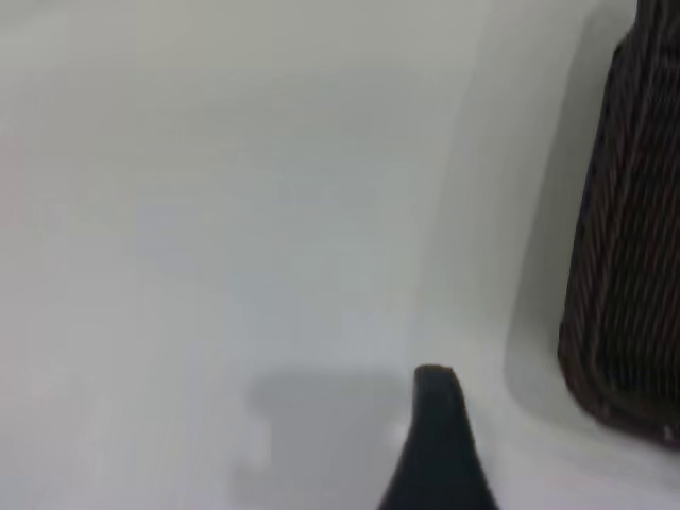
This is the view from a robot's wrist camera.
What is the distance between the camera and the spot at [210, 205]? 47.4 centimeters
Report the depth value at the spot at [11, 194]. 48.4 centimeters
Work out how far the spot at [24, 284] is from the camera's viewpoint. 46.8 centimeters
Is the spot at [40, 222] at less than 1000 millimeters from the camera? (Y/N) Y
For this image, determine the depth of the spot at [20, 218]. 47.9 centimeters
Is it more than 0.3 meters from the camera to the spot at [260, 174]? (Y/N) Y
